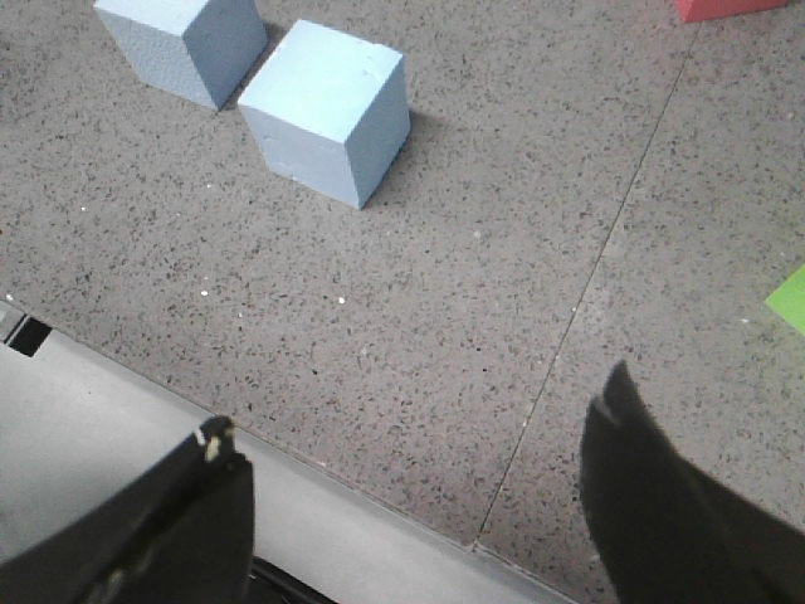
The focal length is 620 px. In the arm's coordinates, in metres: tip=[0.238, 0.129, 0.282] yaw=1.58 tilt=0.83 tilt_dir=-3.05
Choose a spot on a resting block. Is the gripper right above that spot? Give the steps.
Resting block: at (325, 106)
Going straight down, the gripper lands at: (453, 540)
Error right in the image ≈ -0.048 m
Error up in the image ≈ 0.188 m
Image right, in the arm's axes = (cos(yaw), sin(yaw)) = (cos(1.58), sin(1.58)) = (-0.009, 1.000)
Image up, in the arm's axes = (-sin(yaw), cos(yaw)) = (-1.000, -0.009)
Move = error right × image right + error up × image up = -0.048 × (-0.009, 1.000) + 0.188 × (-1.000, -0.009) = (-0.188, -0.050) m
Goal = tip + move = (0.238, 0.129) + (-0.188, -0.050) = (0.050, 0.079) m
Distance to move = √((-0.188)² + (-0.050)²) = 0.195 m
Lined up (within 0.02 m)? 0.195 ≥ 0.02, so no
